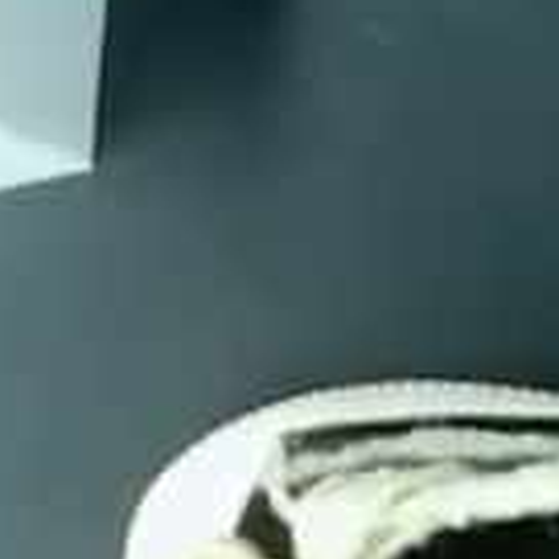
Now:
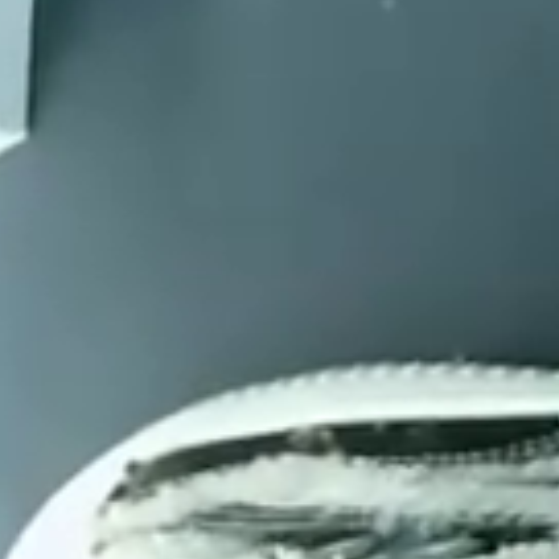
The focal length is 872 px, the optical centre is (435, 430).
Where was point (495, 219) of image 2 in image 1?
[502, 295]
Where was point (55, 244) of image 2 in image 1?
[115, 258]
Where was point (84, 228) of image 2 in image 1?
[149, 249]
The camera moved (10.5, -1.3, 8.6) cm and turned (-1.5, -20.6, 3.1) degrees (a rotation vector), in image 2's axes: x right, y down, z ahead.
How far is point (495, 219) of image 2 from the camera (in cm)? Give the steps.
In image 1: (502, 295)
Lens distortion: small
With the camera's turn undone = (502, 295) rotated by (1.5, 20.6, -3.1) degrees = (833, 244)
Disparity in x = 833 - 495 = 338 px
Pixels from centre = 833 - 435 = 398 px
Depth = (focal length * move right - pixels from centre * move ahead) / disparity = (872 * 10.5 - 398 * 8.6) / 338 = (9156 - 3422.8) / 338 = 5733.2 / 338 = 17.0 cm
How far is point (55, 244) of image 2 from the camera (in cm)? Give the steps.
In image 1: (115, 258)
Lens distortion: too large to triangulate
Estimated depth ≈ 23.8 cm
